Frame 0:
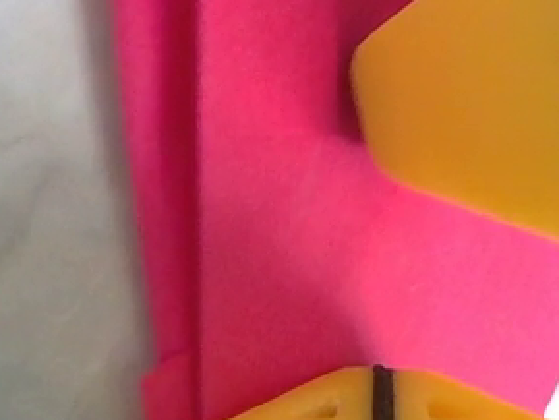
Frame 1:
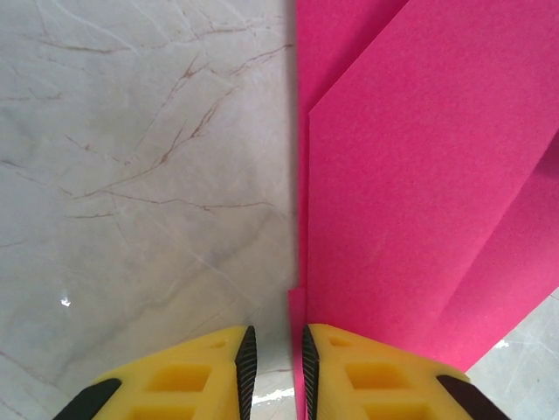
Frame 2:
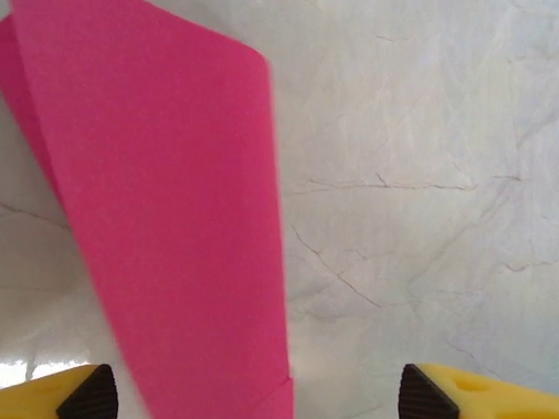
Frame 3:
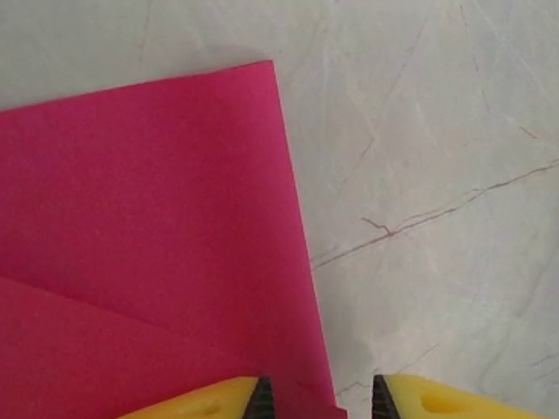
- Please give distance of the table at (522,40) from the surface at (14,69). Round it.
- about 0.10 m
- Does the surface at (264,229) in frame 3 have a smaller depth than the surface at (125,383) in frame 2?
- yes
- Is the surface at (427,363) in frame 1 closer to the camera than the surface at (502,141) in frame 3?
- yes
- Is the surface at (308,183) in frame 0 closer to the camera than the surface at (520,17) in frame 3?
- yes
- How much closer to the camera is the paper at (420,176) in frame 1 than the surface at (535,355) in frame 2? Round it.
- 0.19 m
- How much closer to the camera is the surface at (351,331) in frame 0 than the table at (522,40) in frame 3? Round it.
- 0.03 m
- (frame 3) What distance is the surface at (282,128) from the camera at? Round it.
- about 0.09 m
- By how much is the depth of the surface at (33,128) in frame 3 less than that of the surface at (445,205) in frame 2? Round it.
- 0.13 m
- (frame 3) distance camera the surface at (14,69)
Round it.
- about 0.07 m
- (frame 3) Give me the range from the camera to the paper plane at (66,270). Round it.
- about 0.07 m
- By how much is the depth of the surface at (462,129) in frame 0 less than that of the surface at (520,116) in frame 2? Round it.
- 0.15 m
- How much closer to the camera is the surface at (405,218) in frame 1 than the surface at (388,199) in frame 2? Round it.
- 0.09 m
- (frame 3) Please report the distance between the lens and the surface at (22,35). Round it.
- about 0.07 m
